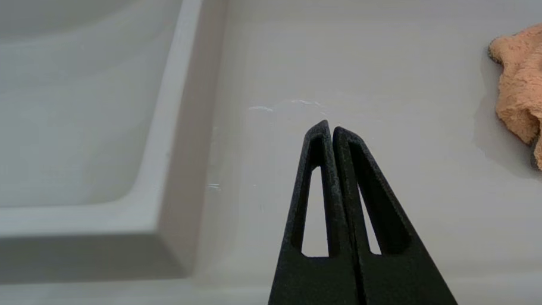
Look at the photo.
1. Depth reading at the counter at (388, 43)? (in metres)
0.320 meters
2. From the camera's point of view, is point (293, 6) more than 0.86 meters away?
nope
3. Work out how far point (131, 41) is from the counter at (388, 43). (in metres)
0.243 meters
